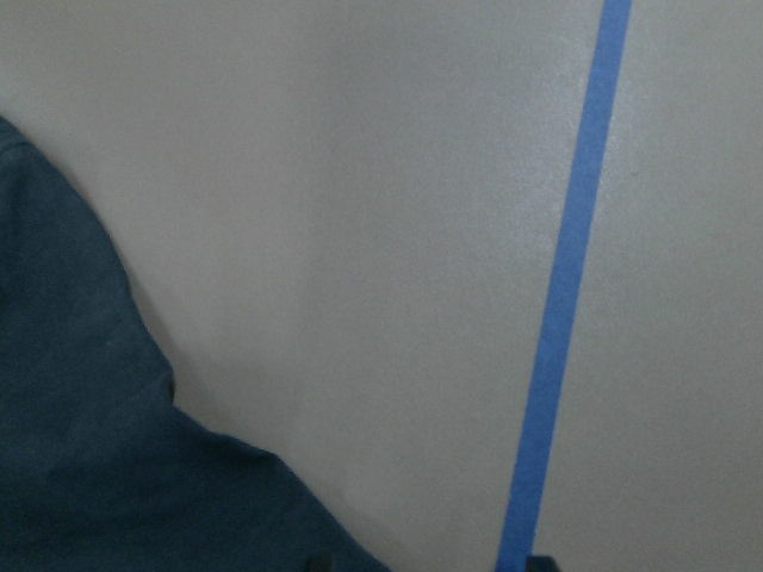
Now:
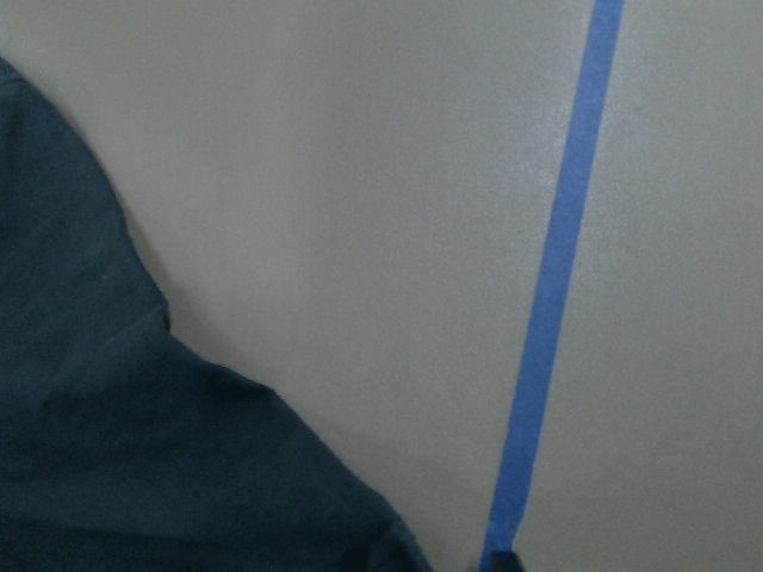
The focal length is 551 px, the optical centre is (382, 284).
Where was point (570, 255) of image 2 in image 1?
[569, 319]
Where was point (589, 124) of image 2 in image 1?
[586, 187]
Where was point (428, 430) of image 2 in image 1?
[431, 496]
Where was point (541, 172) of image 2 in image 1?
[540, 235]
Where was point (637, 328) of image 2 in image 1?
[635, 392]
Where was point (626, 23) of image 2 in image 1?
[621, 85]
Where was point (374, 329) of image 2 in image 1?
[377, 393]
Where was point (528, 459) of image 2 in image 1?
[530, 525]
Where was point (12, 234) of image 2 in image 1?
[16, 299]
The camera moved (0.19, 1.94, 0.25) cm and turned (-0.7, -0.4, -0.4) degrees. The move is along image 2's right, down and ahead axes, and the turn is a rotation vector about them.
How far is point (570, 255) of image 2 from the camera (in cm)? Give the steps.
Same point in image 1: (569, 319)
Lens distortion: small
With the camera's turn undone = (569, 319) rotated by (0.7, 0.4, 0.4) degrees = (573, 314)
Shift in y = 314 - 255 = 59 px
Pixels from centre = 314 - 284 = 30 px
Depth = (focal length * move down - pixels from centre * move ahead) / shift = (551 * 1.94 - 30 * 0.25) / 59 = (1068.94 - 7.5) / 59 = 1061.44 / 59 = 18.0 cm
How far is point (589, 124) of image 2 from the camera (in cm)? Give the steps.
Same point in image 1: (586, 187)
Lens distortion: small
With the camera's turn undone = (586, 187) rotated by (0.7, 0.4, 0.4) degrees = (592, 181)
Shift in y = 181 - 124 = 57 px
Pixels from centre = 181 - 284 = -103 px
Depth = (focal length * move down - pixels from centre * move ahead) / shift = (551 * 1.94 - (-103) * 0.25) / 57 = (1068.94 - (-25.75)) / 57 = 1094.69 / 57 = 19.2 cm
